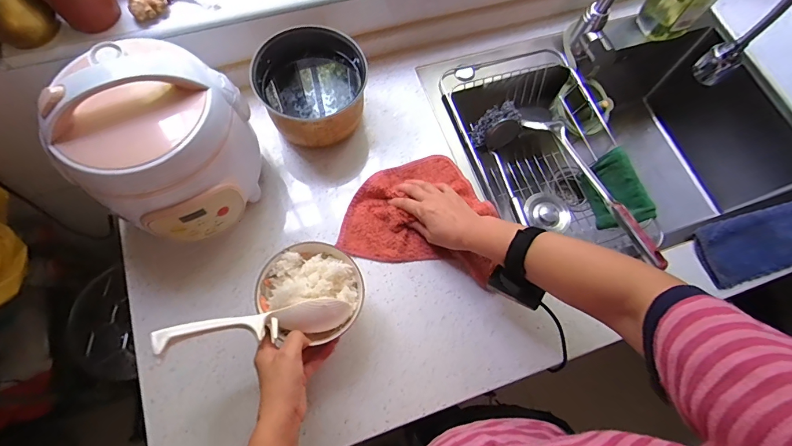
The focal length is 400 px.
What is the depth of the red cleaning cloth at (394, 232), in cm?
61.8
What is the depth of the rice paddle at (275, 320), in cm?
44.3
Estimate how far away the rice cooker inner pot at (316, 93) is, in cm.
62.9
